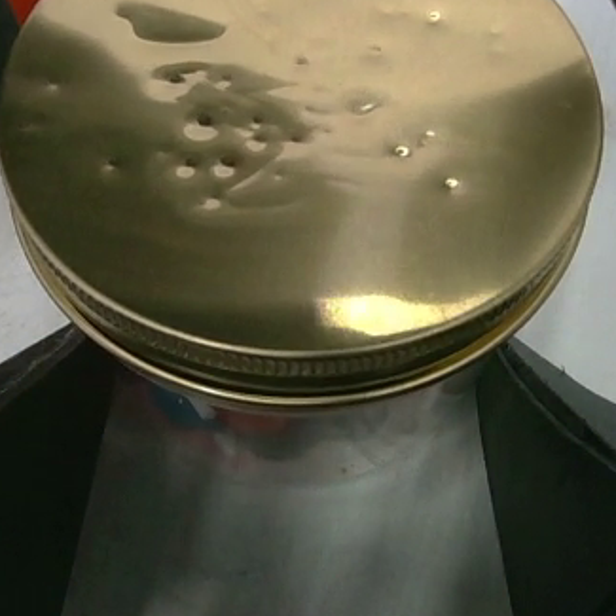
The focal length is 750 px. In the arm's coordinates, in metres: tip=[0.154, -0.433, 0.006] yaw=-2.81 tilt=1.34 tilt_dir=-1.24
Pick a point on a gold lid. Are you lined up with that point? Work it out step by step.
Gold lid: pixel (302, 120)
Where the gripper would land, going straight down: (291, 346)
Offset right in the picture: about 0.002 m
Offset up in the picture: about 0.008 m
Picture right, in the arm's axes = (cos(yaw), sin(yaw)) = (cos(-2.81), sin(-2.81)) = (-0.946, -0.326)
Picture up, in the arm's axes = (-sin(yaw), cos(yaw)) = (0.326, -0.946)
Move = offset right * picture right + offset up * picture up = 0.002 * (-0.946, -0.326) + 0.008 * (0.326, -0.946) = (0.001, -0.008) m
New position = tip + move = (0.154, -0.433) + (0.001, -0.008) = (0.155, -0.441) m
Distance to move = sqrt(0.001^2 + (-0.008)^2) = 0.008 m
Lined up (within 0.02 m)? 0.008 < 0.02, so yes
